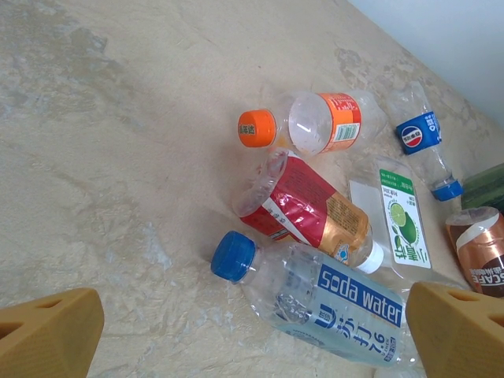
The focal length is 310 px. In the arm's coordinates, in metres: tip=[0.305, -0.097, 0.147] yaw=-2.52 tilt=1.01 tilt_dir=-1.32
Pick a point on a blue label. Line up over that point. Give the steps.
Blue label: at (419, 134)
Spot straight below the gripper: (148, 317)
Offset right in the picture ≈ 0.290 m
Offset up in the picture ≈ 0.218 m
Picture right, in the arm's axes = (cos(yaw), sin(yaw)) = (cos(-2.52), sin(-2.52)) = (-0.813, -0.582)
Picture up, in the arm's axes = (-sin(yaw), cos(yaw)) = (0.582, -0.813)
Move = offset right × picture right + offset up × picture up = 0.290 × (-0.813, -0.582) + 0.218 × (0.582, -0.813) = (-0.109, -0.346) m
Target = tip + move = (0.305, -0.097) + (-0.109, -0.346) = (0.196, -0.443) m
Length of the move = √((-0.109)² + (-0.346)²) = 0.363 m
Lined up to begin with (within 0.02 m)? 0.363 ≥ 0.02, so no
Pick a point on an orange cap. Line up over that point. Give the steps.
Orange cap: at (256, 124)
Spot straight below the gripper: (148, 317)
Offset right in the picture ≈ 0.051 m
Offset up in the picture ≈ 0.140 m
Picture right, in the arm's axes = (cos(yaw), sin(yaw)) = (cos(-2.52), sin(-2.52)) = (-0.813, -0.582)
Picture up, in the arm's axes = (-sin(yaw), cos(yaw)) = (0.582, -0.813)
Move = offset right × picture right + offset up × picture up = 0.051 × (-0.813, -0.582) + 0.140 × (0.582, -0.813) = (0.040, -0.144) m
Target = tip + move = (0.305, -0.097) + (0.040, -0.144) = (0.345, -0.241) m
Length of the move = √(0.040² + (-0.144)²) = 0.149 m
Lined up to begin with (within 0.02 m)? 0.149 ≥ 0.02, so no
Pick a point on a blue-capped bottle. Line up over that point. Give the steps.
Blue-capped bottle: at (410, 110)
Spot straight below the gripper: (148, 317)
Offset right in the picture ≈ 0.285 m
Offset up in the picture ≈ 0.254 m
Picture right, in the arm's axes = (cos(yaw), sin(yaw)) = (cos(-2.52), sin(-2.52)) = (-0.813, -0.582)
Picture up, in the arm's axes = (-sin(yaw), cos(yaw)) = (0.582, -0.813)
Move = offset right × picture right + offset up × picture up = 0.285 × (-0.813, -0.582) + 0.254 × (0.582, -0.813) = (-0.084, -0.372) m
Target = tip + move = (0.305, -0.097) + (-0.084, -0.372) = (0.221, -0.469) m
Length of the move = √((-0.084)² + (-0.372)²) = 0.381 m
Lined up to begin with (within 0.02 m)? 0.381 ≥ 0.02, so no
